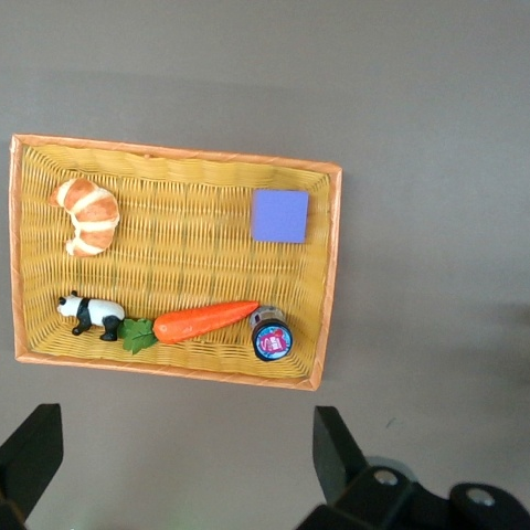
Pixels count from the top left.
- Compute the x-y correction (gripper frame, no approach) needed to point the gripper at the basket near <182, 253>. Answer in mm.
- Left by 33 millimeters and up by 47 millimeters
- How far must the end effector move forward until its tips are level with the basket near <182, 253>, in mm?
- 424 millimeters
